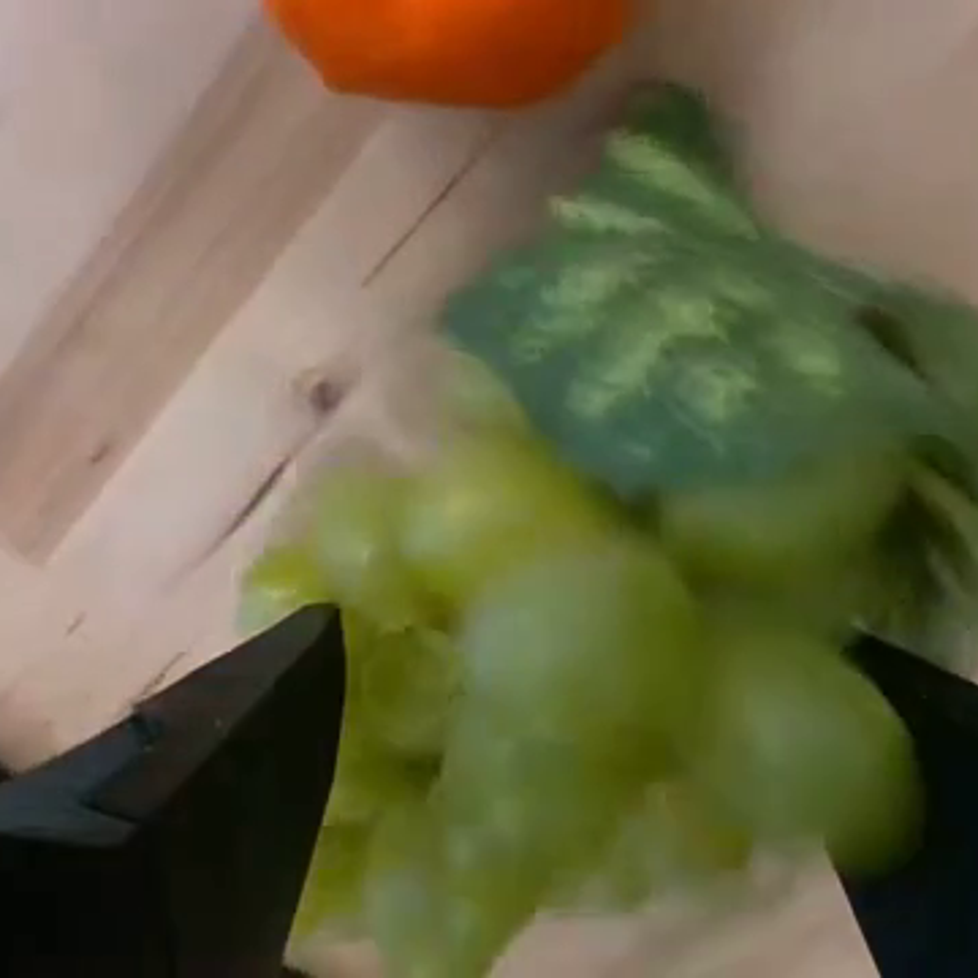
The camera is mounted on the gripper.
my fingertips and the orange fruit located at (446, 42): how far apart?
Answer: The gap is 6.9 cm.
